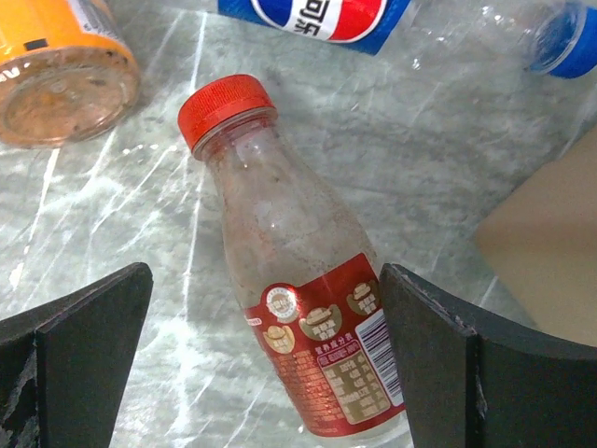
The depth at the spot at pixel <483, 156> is 20.9 centimeters.
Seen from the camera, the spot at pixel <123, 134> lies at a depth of 18.6 centimeters.
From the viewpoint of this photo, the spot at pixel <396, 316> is 12.9 centimeters away.
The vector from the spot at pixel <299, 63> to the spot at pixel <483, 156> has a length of 10.4 centimeters.
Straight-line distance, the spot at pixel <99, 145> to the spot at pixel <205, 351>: 10.9 centimeters.
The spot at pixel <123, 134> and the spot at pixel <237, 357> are 11.8 centimeters apart.
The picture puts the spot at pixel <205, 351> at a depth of 18.9 centimeters.
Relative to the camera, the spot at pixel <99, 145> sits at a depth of 18.5 centimeters.
